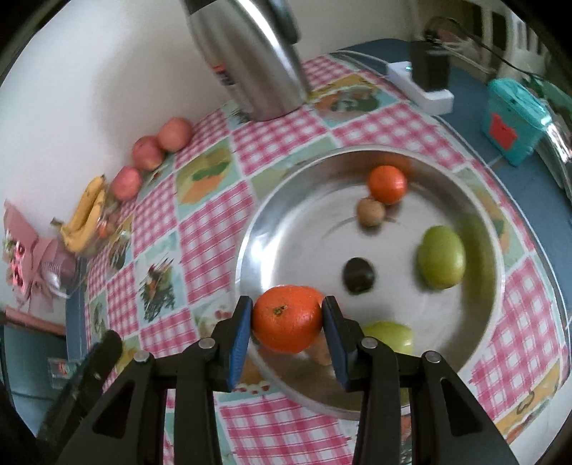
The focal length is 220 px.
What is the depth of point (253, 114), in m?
0.301
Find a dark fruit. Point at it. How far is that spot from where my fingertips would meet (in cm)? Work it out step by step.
Where the fingertips would meet: at (286, 306), depth ≈ 12.9 cm
Dark fruit: at (359, 275), depth ≈ 16.3 cm
Forward = object depth − fingertip depth = 16.3 − 12.9 = 3.4 cm
Right of the fingertips ≈ 5.6 cm
Down from the fingertips ≈ -1.3 cm
Total distance = √(forward² + right² + down²) = √(3.4² + 5.6² + (-1.3)²) = 6.7 cm
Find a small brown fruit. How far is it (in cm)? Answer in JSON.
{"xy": [371, 211], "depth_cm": 17.7}
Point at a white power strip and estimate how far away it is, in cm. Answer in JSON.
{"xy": [439, 102], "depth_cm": 18.3}
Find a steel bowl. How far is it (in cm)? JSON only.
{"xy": [271, 200], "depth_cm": 20.7}
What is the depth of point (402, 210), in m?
0.185
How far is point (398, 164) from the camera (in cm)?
17.8
